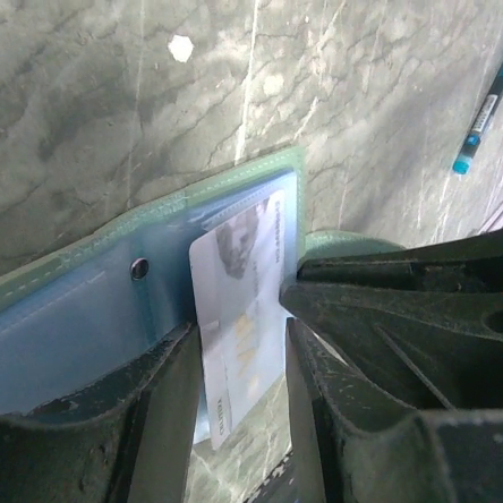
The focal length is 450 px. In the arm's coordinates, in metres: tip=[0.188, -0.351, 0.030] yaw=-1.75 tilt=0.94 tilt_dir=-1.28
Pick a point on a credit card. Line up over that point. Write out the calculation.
Credit card: pixel (236, 261)
Where the gripper would land: (231, 314)
Offset right in the picture ≈ 0.004 m
Offset up in the picture ≈ 0.020 m
Picture right, in the arm's axes = (cos(yaw), sin(yaw)) = (cos(-1.75), sin(-1.75)) = (-0.178, -0.984)
Picture up, in the arm's axes = (-sin(yaw), cos(yaw)) = (0.984, -0.178)
Move = offset right × picture right + offset up × picture up = 0.004 × (-0.178, -0.984) + 0.020 × (0.984, -0.178) = (0.019, -0.007) m
Target = tip + move = (0.188, -0.351) + (0.019, -0.007) = (0.207, -0.358) m
Distance to move = √(0.019² + (-0.007)²) = 0.02025 m
Lined up to begin with (within 0.02 m)? 0.02025 ≥ 0.02, so no
